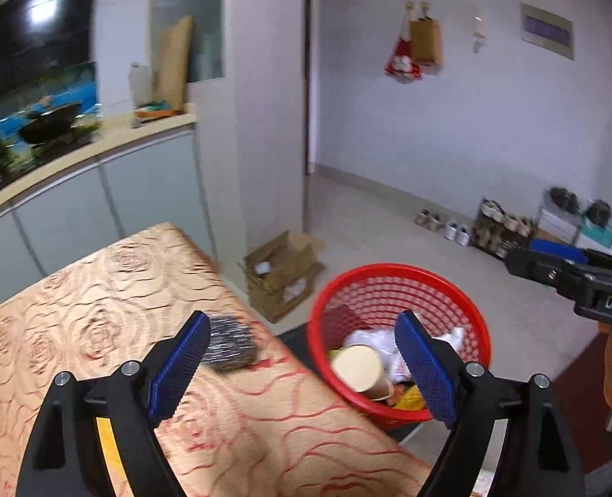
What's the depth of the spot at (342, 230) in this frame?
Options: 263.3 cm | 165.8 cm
165.8 cm
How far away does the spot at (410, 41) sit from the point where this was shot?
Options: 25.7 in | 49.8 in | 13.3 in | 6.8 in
49.8 in
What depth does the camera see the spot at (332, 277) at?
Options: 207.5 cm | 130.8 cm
130.8 cm
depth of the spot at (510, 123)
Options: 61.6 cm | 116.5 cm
116.5 cm
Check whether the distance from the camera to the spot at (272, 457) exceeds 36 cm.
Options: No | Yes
No
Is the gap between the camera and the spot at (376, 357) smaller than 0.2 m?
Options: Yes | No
No
